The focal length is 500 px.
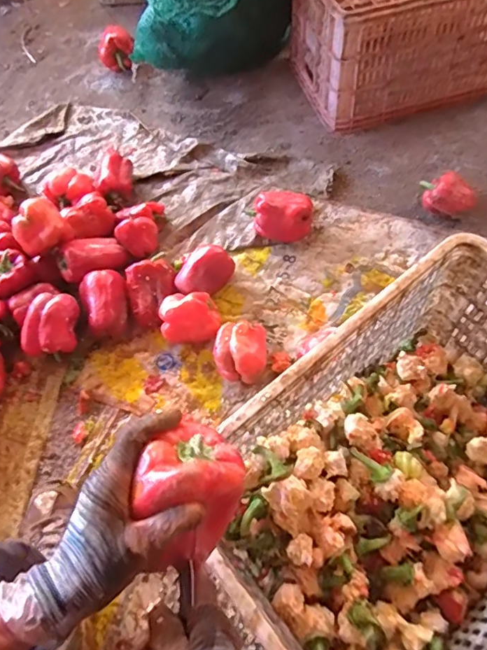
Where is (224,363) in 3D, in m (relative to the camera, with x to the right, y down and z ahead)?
(-0.031, 0.063, 0.856)

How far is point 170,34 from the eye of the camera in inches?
45.46

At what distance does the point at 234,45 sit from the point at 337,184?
0.498m

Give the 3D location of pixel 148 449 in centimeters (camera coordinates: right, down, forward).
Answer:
(-7.2, 9.4, 39.5)

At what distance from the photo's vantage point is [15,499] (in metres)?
0.863

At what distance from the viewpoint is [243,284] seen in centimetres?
100.8

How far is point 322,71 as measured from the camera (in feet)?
3.675

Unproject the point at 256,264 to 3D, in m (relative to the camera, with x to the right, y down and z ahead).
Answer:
(0.027, -0.127, 1.027)

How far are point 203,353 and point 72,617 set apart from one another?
23.45 inches

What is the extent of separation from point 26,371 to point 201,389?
0.342m

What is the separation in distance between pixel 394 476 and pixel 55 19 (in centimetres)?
164.9

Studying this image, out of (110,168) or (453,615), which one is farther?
(110,168)

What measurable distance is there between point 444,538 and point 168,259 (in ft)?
2.273

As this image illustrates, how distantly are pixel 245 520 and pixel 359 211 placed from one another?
0.688 meters

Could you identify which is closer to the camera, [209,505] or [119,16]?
[209,505]

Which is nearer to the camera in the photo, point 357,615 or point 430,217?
point 357,615

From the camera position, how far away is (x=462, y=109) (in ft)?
3.918

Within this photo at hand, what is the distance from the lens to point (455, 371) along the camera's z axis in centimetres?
82.1

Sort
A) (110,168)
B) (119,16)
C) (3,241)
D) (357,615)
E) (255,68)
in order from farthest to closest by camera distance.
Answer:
1. (119,16)
2. (255,68)
3. (110,168)
4. (3,241)
5. (357,615)

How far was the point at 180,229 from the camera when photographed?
107.0 centimetres

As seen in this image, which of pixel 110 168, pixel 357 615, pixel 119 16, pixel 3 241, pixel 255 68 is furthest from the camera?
pixel 119 16

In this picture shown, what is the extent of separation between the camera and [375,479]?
2.136 feet

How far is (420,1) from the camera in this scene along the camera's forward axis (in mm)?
955
